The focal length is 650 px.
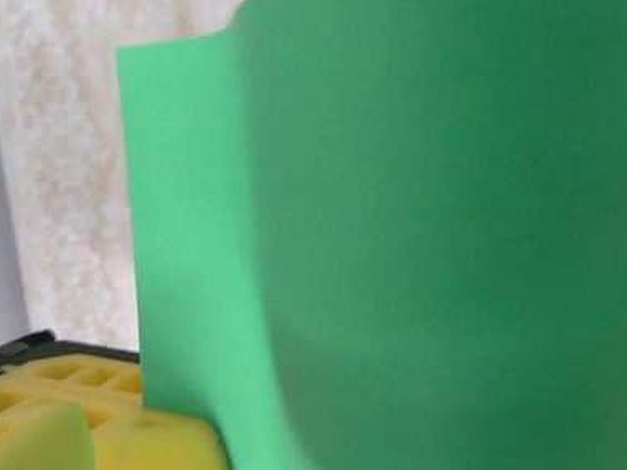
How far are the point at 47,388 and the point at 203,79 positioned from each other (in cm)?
9.2

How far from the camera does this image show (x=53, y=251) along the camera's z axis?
53.3 centimetres

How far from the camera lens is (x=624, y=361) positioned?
74 millimetres

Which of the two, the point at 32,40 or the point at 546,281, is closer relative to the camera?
the point at 546,281

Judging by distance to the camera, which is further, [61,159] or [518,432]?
[61,159]

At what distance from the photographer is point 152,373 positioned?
15.0 cm

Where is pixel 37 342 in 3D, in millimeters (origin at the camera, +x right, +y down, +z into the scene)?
(-82, 32, 205)

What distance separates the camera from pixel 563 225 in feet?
0.228

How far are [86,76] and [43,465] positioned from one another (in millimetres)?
329

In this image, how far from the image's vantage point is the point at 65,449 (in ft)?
0.311

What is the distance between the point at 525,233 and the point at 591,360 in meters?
0.017

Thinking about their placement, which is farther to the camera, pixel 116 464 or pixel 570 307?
pixel 116 464

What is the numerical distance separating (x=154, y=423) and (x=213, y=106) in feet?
0.232

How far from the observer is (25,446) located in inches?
3.36

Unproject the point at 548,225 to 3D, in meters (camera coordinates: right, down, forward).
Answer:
(0.026, -0.001, 0.070)

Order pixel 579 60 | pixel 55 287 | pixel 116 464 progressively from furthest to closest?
pixel 55 287
pixel 116 464
pixel 579 60

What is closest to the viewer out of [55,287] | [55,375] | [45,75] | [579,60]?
[579,60]

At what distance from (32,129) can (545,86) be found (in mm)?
515

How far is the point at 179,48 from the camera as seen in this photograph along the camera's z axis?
0.387ft

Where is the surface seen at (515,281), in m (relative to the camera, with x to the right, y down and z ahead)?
(0.023, 0.005, 0.073)

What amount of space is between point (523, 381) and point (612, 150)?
0.029 m

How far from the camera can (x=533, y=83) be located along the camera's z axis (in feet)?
0.214

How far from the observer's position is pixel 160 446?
135mm
